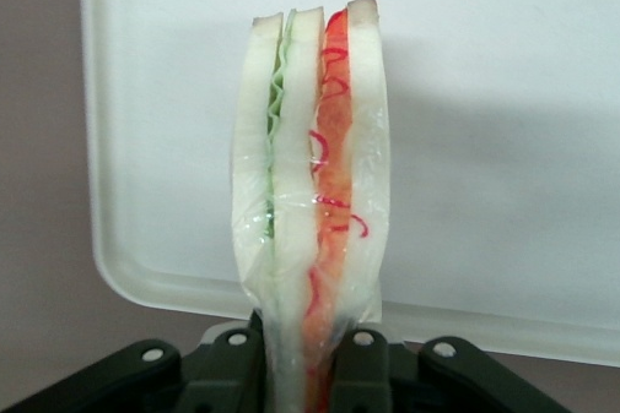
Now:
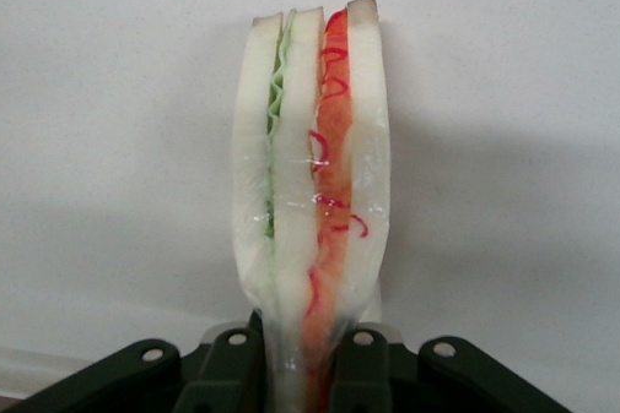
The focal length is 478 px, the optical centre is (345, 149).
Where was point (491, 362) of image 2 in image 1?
on the gripper
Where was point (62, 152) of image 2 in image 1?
[202, 105]
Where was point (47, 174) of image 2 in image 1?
[190, 124]
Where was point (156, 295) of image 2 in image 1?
hidden
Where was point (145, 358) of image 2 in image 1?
on the gripper
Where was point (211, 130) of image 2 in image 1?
hidden
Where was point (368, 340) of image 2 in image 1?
on the gripper
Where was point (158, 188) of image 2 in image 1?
hidden
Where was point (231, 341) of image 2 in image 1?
on the gripper
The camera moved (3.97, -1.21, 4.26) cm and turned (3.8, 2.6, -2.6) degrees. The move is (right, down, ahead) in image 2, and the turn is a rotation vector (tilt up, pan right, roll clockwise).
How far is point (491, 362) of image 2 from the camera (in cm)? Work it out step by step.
Match in image 1: it moves with the camera, so can't triangulate
Depth ≈ 10.7 cm
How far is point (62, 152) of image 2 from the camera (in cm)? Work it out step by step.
Match in image 1: (202, 105)
Lens distortion: small
Corrected for the turn = (202, 105) rotated by (-3.8, -2.6, 2.6) degrees = (180, 129)
Parallax in x = 180 - 62 = 118 px
Pixels from centre = 180 - 345 = -165 px
Depth = (focal length * move right - pixels from centre * move ahead) / parallax = (478 * 3.97 - (-165) * 4.26) / 118 = (1897.66 - (-702.9)) / 118 = 2600.56 / 118 = 22.0 cm
